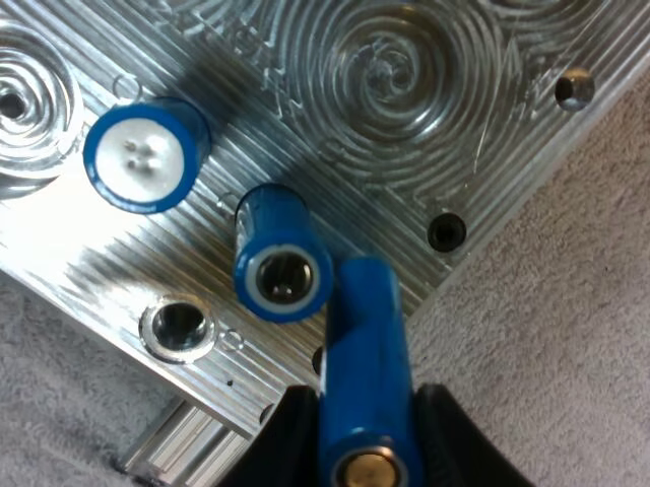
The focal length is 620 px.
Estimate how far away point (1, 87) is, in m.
0.135
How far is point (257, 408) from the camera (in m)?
0.165
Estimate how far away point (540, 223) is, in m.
0.223
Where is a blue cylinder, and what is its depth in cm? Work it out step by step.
Location: (145, 149)
Opposite edges: (137, 103), (160, 211)
Size in the image = sqrt((160 - 137)**2 + (211 - 103)**2) = 110 px
True size ~ 1.8 cm
Depth = focal length * true size / size in the image = 620 * 1.8 / 110 = 10.1 cm
